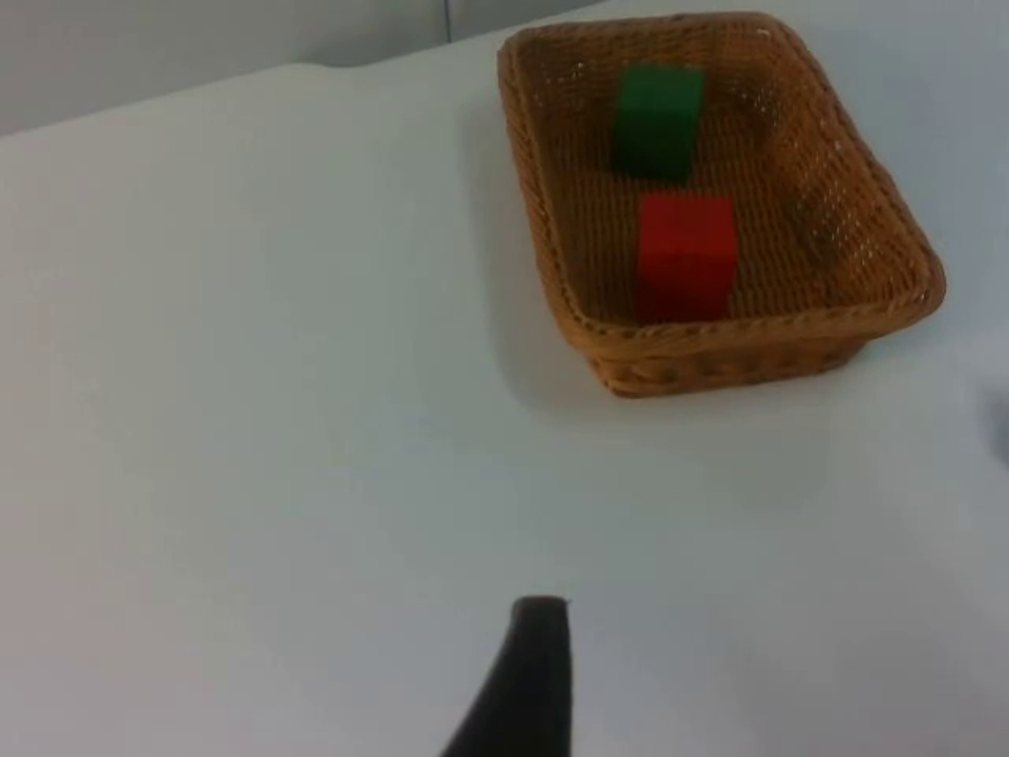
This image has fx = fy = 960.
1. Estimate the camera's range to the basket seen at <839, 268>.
54.2 cm.
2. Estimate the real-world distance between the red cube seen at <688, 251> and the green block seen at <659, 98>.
13.8 cm.
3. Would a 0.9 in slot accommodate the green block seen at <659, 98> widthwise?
No.
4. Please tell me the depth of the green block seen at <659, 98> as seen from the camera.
58.4 cm.
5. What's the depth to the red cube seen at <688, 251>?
49.4 cm.
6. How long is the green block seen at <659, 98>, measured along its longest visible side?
6.7 cm.
